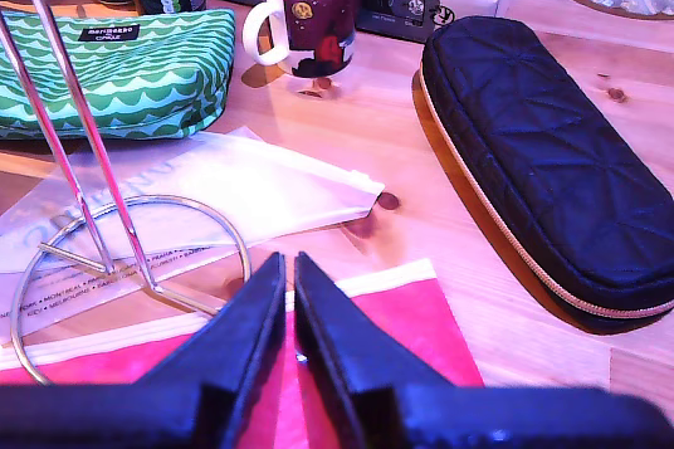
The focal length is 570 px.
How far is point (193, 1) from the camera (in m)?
0.517
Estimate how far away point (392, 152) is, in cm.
39.8
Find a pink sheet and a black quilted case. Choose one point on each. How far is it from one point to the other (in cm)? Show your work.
Pink sheet: at (430, 331), depth ≈ 30.3 cm
Black quilted case: at (548, 159), depth ≈ 32.5 cm
Offset in the image plane ≈ 11.7 cm
Depth offset = 32.5 - 30.3 = 2.2 cm
Distance = √(offset in the image plane² + depth offset²) = √(11.7² + 2.2²) = 11.9 cm
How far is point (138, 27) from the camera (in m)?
0.492
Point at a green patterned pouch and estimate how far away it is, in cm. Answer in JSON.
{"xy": [96, 73], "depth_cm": 43.2}
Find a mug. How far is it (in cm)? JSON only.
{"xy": [312, 5], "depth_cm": 40.8}
